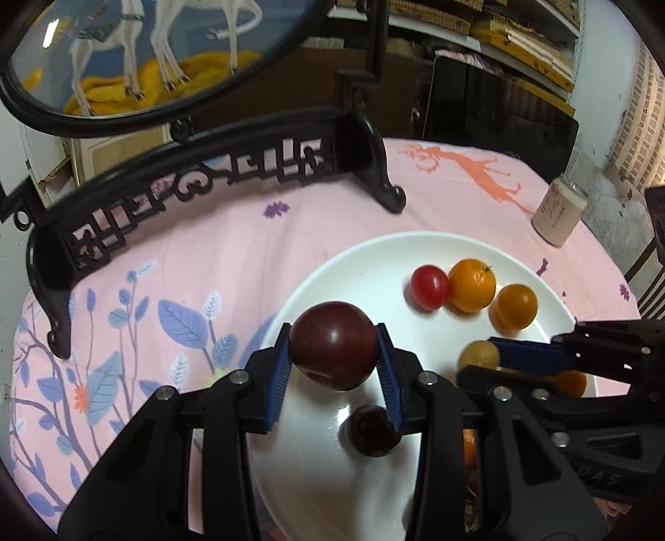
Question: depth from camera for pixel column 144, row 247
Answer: 7.8 in

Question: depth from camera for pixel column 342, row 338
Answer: 3.8 in

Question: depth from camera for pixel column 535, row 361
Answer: 3.9 in

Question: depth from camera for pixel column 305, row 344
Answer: 3.8 in

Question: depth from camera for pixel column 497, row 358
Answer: 4.4 in

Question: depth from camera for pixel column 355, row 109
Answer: 9.1 in

